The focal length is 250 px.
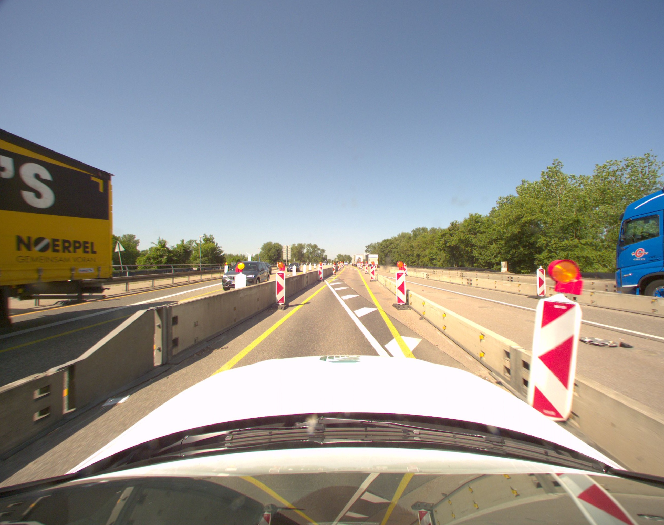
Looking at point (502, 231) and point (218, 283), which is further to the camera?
point (502, 231)

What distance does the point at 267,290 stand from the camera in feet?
27.3

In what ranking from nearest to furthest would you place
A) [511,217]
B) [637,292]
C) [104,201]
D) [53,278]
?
[53,278], [104,201], [637,292], [511,217]

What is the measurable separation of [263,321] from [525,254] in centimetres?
3365

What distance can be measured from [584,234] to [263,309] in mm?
31704

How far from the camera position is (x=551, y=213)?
26.1 meters

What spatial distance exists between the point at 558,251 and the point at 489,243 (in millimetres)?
10892

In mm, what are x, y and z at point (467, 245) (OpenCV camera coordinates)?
(21652, -2481, 41056)

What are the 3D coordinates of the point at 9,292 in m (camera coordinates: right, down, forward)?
(-6.36, 0.61, 4.83)

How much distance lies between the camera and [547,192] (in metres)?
27.9

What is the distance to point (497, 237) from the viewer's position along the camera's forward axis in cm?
3619

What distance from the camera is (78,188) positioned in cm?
622

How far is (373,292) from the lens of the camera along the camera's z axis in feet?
41.5

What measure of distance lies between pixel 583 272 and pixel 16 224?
3365cm

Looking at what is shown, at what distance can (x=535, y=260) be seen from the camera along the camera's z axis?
28.9 m

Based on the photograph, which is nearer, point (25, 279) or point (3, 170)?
point (3, 170)

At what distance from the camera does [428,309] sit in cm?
625

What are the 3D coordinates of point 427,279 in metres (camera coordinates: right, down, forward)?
(7.49, 1.54, 20.51)

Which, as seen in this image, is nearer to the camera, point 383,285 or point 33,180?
point 33,180

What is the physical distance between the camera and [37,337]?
5098 mm

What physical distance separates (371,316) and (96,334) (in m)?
6.37

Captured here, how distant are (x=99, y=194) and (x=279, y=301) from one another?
5.73m

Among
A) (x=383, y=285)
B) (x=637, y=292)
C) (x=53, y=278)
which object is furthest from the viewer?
(x=383, y=285)
